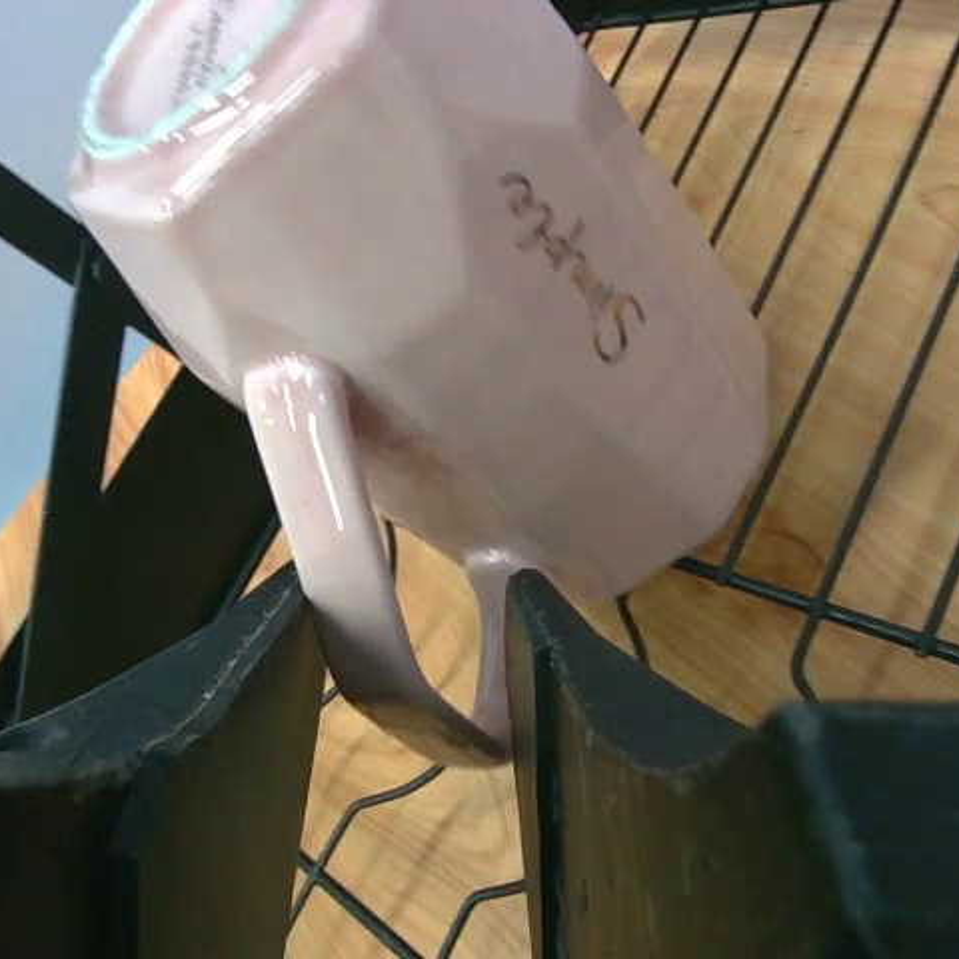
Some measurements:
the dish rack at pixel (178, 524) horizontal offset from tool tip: 2.7 inches left
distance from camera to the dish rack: 9.4 inches
